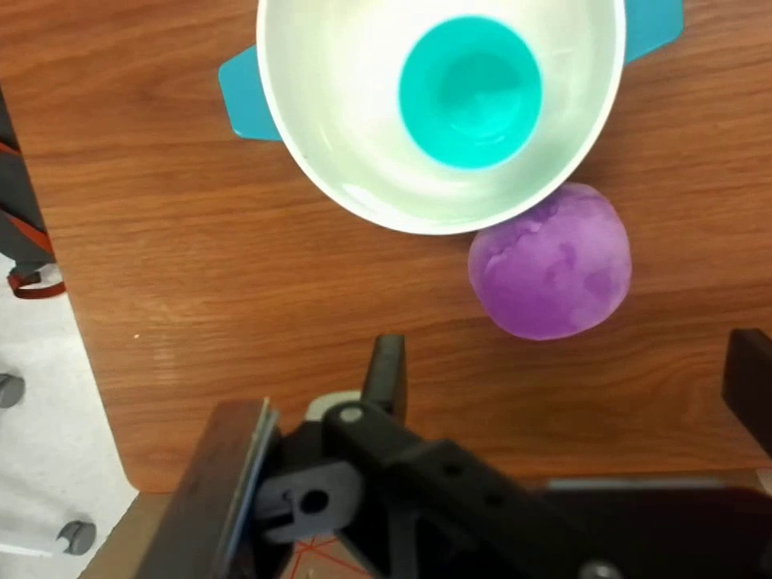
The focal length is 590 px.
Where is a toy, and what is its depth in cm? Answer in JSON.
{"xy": [551, 274], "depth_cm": 22.1}
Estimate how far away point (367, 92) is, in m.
0.260
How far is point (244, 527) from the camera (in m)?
0.086
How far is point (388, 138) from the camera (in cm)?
26.5
